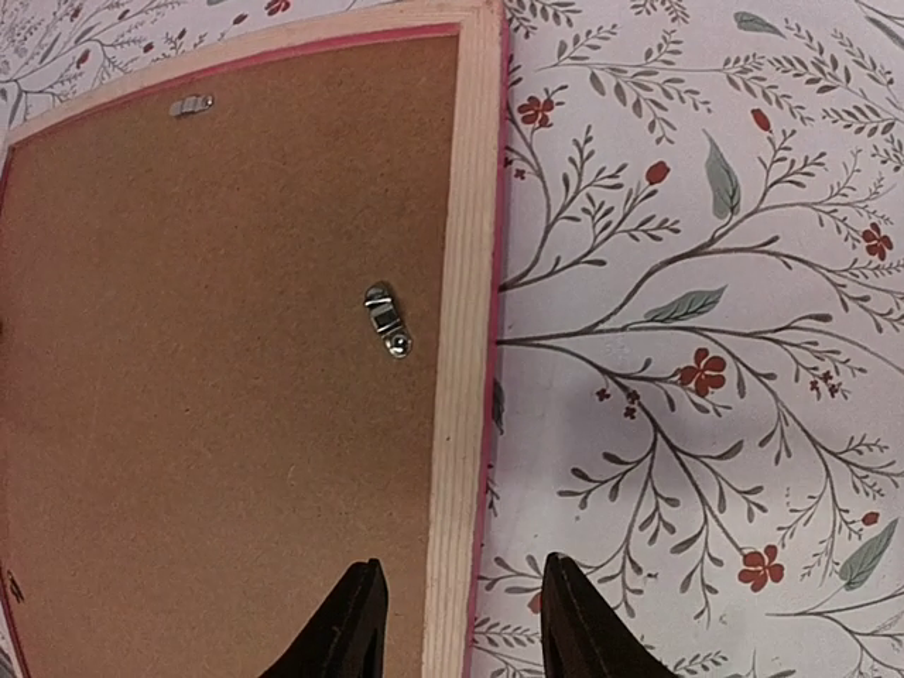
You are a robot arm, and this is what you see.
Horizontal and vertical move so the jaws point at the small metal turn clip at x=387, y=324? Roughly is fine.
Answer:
2 centimetres left, 3 centimetres up
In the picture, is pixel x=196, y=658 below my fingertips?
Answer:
Yes
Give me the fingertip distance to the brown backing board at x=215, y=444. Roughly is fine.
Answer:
About 11 centimetres
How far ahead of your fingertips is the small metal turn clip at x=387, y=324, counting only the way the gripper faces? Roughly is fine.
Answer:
About 7 centimetres
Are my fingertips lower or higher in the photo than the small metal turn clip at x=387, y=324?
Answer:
Lower
